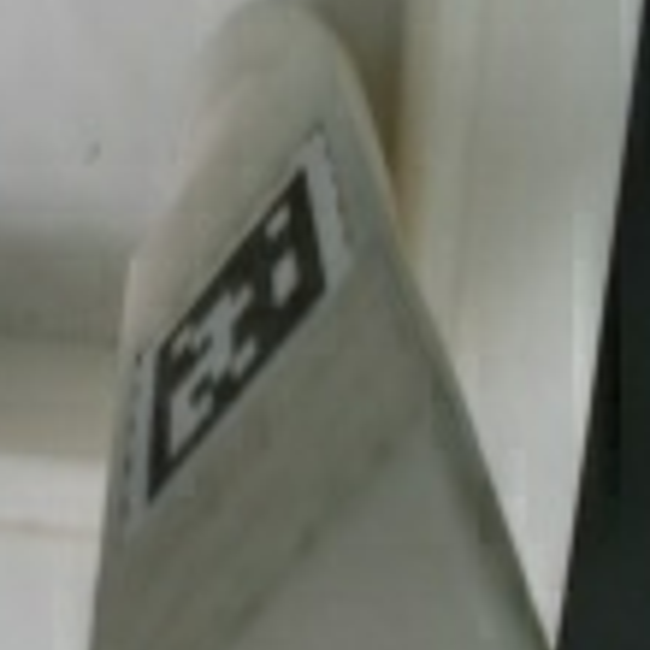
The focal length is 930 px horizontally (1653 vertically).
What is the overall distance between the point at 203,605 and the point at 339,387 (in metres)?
0.01

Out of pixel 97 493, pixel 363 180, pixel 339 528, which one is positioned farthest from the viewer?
pixel 97 493

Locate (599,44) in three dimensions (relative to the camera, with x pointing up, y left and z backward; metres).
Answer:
(0.021, -0.036, -0.128)

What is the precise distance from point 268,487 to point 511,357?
2.89 inches

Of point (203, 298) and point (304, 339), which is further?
point (203, 298)

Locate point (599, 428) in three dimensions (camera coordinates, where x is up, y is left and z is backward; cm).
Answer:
(-1.0, -4.9, -17.2)

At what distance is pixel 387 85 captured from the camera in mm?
153

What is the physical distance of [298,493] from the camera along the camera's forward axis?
0.221 ft

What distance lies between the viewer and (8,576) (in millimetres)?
137

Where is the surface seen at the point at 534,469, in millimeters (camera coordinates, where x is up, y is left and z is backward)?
(-12, -31, -141)

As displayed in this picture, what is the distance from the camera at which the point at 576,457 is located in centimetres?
14.1

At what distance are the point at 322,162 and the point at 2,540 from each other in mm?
67

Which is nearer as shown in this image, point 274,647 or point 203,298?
point 274,647

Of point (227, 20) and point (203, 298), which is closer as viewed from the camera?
point (203, 298)

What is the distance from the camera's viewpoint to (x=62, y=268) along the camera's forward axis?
0.15m

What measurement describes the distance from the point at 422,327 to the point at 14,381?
9.4 cm

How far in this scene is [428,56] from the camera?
0.421 ft

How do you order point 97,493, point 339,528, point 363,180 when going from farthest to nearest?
1. point 97,493
2. point 363,180
3. point 339,528

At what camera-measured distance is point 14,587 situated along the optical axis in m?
0.14

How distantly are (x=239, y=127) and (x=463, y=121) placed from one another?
0.03m

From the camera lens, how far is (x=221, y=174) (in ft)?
0.38

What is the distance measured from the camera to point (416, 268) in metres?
0.13

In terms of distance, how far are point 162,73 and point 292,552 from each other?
0.09 metres
